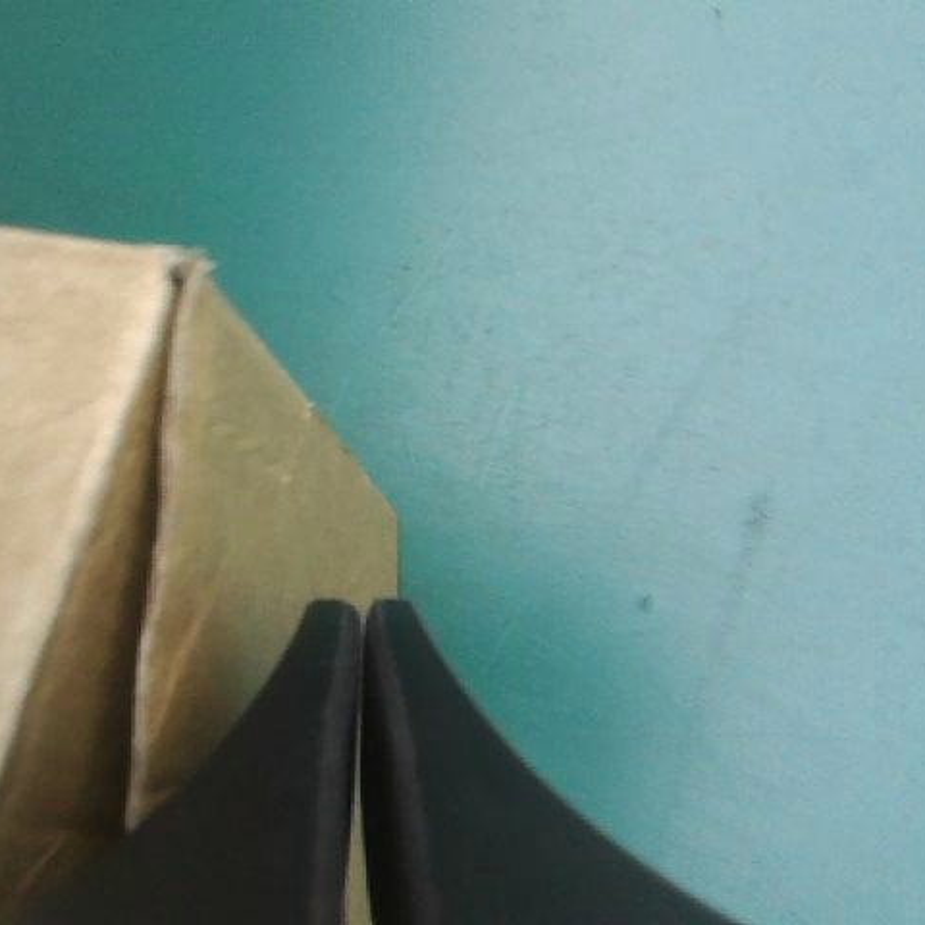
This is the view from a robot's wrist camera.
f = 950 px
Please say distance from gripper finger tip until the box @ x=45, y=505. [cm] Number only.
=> 4.9
